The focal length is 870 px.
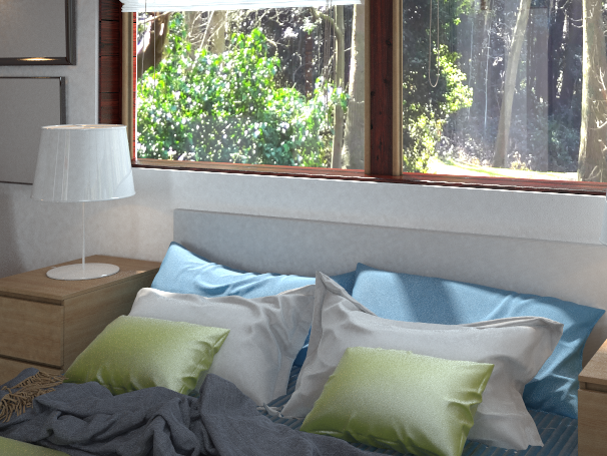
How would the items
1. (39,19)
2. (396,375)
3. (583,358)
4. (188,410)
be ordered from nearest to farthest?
(188,410) → (396,375) → (583,358) → (39,19)

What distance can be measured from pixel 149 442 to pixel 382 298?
1.12 metres

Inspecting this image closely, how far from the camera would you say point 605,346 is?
2603mm

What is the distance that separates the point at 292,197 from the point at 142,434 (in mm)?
1491

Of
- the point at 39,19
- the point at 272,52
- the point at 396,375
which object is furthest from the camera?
the point at 39,19

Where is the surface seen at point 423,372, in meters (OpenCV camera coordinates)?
(0.33, 0.39, 2.48)

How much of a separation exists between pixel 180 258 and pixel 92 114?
893mm

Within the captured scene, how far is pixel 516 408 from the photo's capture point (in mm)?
2590

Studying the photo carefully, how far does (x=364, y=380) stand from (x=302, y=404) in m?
0.27

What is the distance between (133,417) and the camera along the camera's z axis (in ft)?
7.74

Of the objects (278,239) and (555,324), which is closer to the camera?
(555,324)

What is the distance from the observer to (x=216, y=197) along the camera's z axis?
3.70 meters

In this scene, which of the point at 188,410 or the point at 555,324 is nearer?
the point at 188,410

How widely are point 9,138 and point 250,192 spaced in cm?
136

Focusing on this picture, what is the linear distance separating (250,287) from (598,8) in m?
1.60

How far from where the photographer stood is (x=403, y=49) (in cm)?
331

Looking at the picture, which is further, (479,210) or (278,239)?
(278,239)

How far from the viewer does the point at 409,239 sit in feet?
10.6

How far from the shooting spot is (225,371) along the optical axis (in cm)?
290

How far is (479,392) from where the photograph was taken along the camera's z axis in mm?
2465

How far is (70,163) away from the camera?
11.3 feet

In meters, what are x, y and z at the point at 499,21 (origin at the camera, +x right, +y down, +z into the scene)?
(0.72, -0.75, 3.10)

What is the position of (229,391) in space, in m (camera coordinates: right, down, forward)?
(-0.18, 0.41, 2.39)
